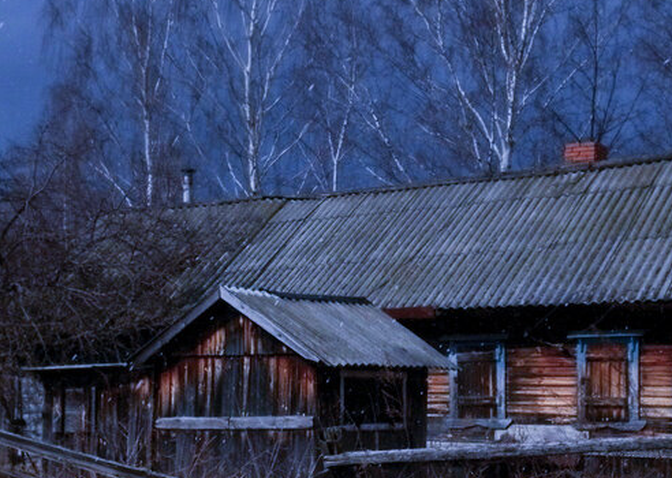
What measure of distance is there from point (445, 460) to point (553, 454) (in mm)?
787

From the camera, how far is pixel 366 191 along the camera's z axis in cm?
2173

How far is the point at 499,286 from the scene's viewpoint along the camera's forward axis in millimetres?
16195

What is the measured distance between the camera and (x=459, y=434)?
16.1 metres

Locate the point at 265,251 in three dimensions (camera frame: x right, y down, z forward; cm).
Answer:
(-124, 23, 2069)

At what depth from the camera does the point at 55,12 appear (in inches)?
1167

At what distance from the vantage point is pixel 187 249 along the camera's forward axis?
2017cm

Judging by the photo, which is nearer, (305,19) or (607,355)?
(607,355)

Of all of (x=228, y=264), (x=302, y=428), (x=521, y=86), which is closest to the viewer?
(x=302, y=428)

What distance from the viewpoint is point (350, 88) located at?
91.8ft

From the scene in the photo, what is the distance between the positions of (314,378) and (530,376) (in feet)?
13.3

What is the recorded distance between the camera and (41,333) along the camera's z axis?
15.9 metres

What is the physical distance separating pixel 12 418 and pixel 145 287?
2.68 m

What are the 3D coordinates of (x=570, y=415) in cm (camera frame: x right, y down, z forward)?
(313, 236, 1528)

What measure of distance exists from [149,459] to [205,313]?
5.91 feet

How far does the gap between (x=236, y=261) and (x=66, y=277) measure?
5171 mm

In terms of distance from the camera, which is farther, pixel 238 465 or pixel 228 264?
pixel 228 264

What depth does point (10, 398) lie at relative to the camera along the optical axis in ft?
54.8

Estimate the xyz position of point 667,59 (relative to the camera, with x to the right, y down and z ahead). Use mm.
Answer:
(6658, -3614, 22893)

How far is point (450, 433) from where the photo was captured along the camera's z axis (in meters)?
16.2

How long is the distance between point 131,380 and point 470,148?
13.1 m

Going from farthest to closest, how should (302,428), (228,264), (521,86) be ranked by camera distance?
(521,86)
(228,264)
(302,428)

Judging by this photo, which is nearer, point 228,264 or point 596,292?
point 596,292
